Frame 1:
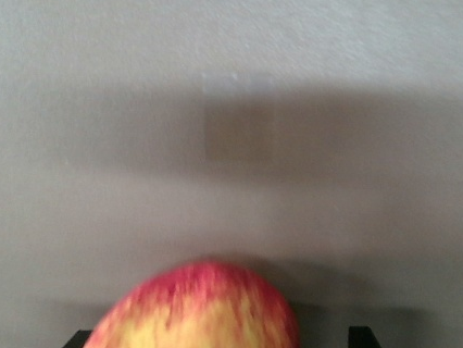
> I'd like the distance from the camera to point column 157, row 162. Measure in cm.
Around 15.0 centimeters.
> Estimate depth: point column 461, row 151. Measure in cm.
It's 13.2 centimeters away.
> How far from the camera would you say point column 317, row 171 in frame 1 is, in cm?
I'd estimate 14.1 centimeters.
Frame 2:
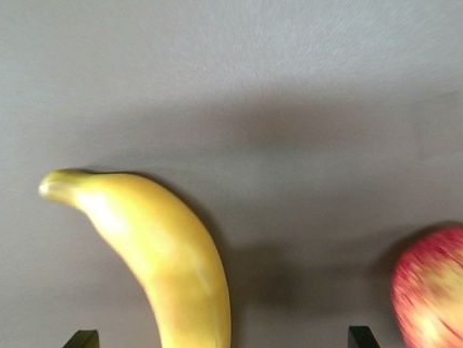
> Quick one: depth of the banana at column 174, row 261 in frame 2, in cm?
19.3 centimeters or so.
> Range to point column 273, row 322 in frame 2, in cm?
The depth is 22.9 centimeters.
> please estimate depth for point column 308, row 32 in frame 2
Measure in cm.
That's 19.2 centimeters.
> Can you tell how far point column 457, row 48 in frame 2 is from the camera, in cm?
Estimated at 18.4 centimeters.
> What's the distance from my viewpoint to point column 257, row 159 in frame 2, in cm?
Looks like 20.9 centimeters.
